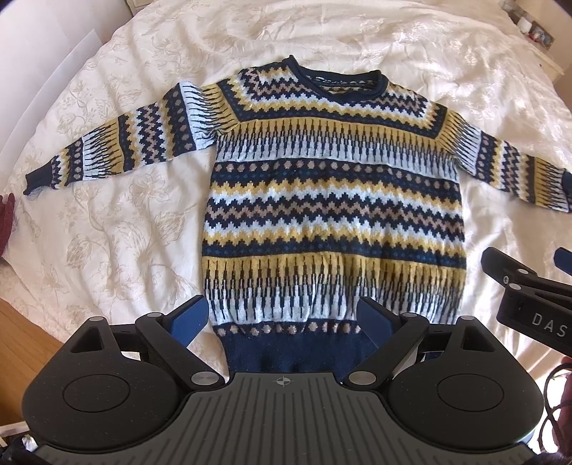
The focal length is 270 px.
Report the depth value at pixel (x=255, y=319). (in mm) Leave out the unit.
307

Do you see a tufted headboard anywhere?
no

Find the white bedspread and give the pixel. Not visible? Then just say None.
(x=124, y=222)

i need the depth for pixel (x=456, y=221)
(in mm) Leave out the unit.
336

Where in the image do you see a small knitted sweater, and how far from the camera (in mm)? Not visible? Then just say None.
(x=332, y=200), 346 mm

